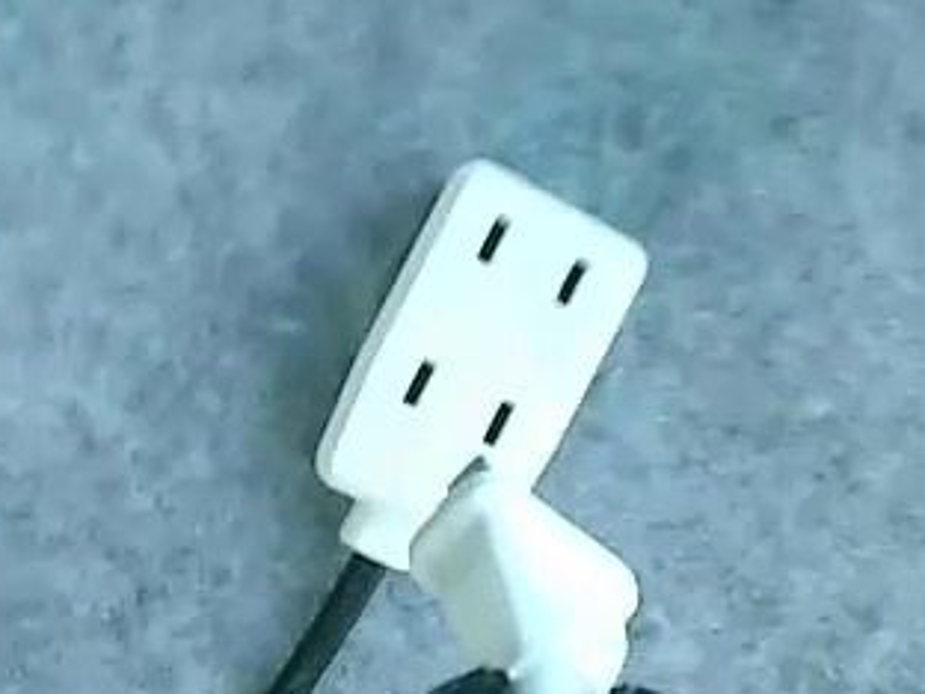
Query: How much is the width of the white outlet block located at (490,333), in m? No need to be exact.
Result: 0.03 meters
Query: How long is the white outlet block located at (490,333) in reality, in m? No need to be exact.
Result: 0.06 meters
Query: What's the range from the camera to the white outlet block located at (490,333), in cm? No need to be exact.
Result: 18 centimeters
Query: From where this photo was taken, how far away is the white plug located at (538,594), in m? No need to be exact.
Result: 0.14 meters
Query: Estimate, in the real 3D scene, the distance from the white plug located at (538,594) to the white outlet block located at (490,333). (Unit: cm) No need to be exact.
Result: 5 centimeters
